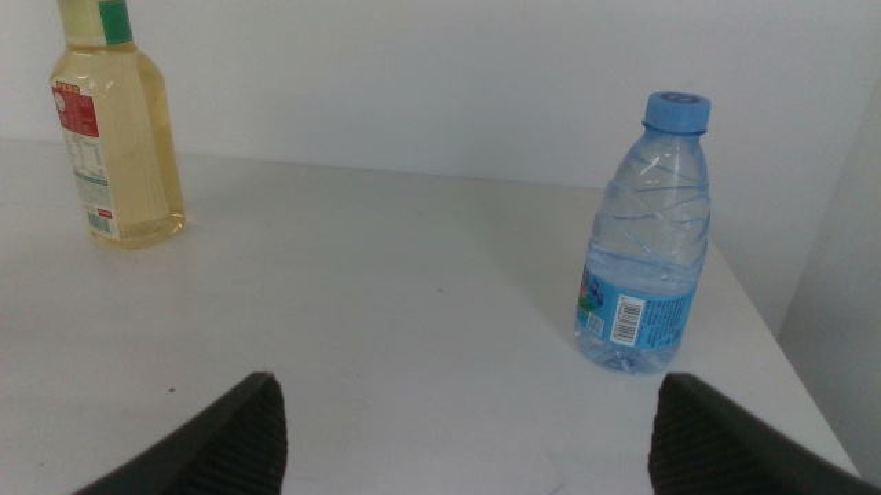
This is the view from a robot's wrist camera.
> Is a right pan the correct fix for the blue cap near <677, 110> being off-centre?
Yes.
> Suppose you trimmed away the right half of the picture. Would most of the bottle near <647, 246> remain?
No.
